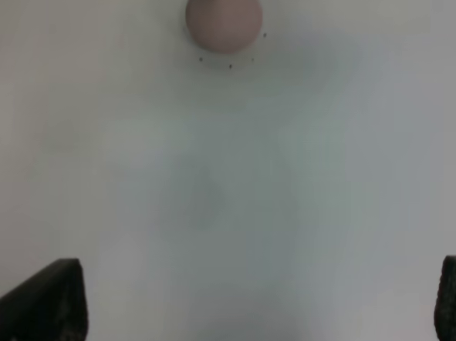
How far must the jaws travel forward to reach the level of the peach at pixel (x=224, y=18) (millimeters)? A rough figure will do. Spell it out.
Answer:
three hundred seventeen millimetres
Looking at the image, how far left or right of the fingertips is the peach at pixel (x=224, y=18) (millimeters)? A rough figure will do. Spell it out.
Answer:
thirteen millimetres left
